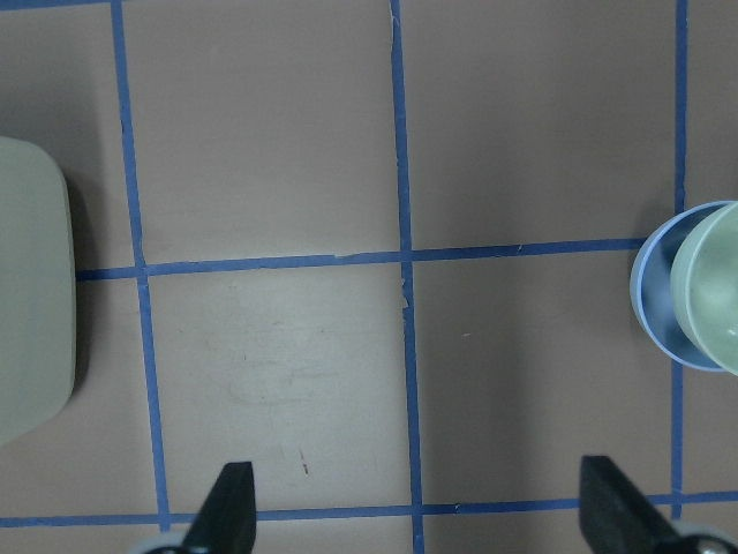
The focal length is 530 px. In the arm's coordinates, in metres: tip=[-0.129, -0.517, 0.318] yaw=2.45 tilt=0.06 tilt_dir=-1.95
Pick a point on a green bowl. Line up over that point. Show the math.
Green bowl: pixel (706, 262)
Going straight down, the gripper lands at: (395, 322)
Offset right in the image ~ 0.267 m
Offset up in the image ~ 0.049 m
Image right, in the arm's axes = (cos(yaw), sin(yaw)) = (cos(2.45), sin(2.45)) = (-0.770, 0.638)
Image up, in the arm's axes = (-sin(yaw), cos(yaw)) = (-0.638, -0.770)
Move = offset right * image right + offset up * image up = 0.267 * (-0.770, 0.638) + 0.049 * (-0.638, -0.770) = (-0.237, 0.133) m
Target = tip + move = (-0.129, -0.517) + (-0.237, 0.133) = (-0.366, -0.384) m
Length of the move = sqrt((-0.237)**2 + 0.133**2) = 0.272 m
Lined up before moving (within 0.02 m)? 0.272 >= 0.02, so no
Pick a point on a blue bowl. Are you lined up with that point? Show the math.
Blue bowl: pixel (649, 276)
Going straight down, the gripper lands at: (395, 322)
Offset right in the image ~ 0.210 m
Offset up in the image ~ 0.039 m
Image right, in the arm's axes = (cos(yaw), sin(yaw)) = (cos(2.45), sin(2.45)) = (-0.770, 0.638)
Image up, in the arm's axes = (-sin(yaw), cos(yaw)) = (-0.638, -0.770)
Move = offset right * image right + offset up * image up = 0.210 * (-0.770, 0.638) + 0.039 * (-0.638, -0.770) = (-0.187, 0.104) m
Target = tip + move = (-0.129, -0.517) + (-0.187, 0.104) = (-0.316, -0.413) m
Length of the move = sqrt((-0.187)**2 + 0.104**2) = 0.214 m
Lined up (within 0.02 m)? 0.214 >= 0.02, so no
